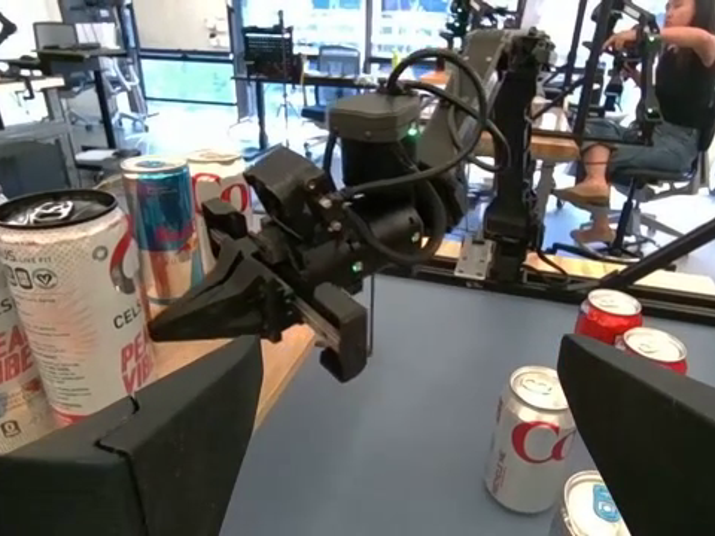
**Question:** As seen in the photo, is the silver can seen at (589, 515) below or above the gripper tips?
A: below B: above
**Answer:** A

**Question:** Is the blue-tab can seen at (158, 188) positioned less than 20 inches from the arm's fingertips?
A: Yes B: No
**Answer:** A

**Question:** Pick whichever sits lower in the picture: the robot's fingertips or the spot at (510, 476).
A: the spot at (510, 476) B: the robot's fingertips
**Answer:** A

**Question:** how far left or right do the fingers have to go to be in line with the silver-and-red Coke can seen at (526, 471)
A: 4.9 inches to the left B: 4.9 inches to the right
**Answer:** B

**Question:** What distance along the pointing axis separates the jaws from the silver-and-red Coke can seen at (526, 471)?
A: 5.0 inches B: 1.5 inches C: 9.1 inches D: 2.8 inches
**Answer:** C

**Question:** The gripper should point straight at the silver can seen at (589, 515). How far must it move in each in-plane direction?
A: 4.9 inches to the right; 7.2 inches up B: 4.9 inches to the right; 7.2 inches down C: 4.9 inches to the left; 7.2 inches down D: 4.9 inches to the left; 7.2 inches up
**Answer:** B

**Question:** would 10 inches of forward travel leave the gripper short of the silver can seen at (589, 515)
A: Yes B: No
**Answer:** B

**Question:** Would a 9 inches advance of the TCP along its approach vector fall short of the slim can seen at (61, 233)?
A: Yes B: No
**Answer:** B

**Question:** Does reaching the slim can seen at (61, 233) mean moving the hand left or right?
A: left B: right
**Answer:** A

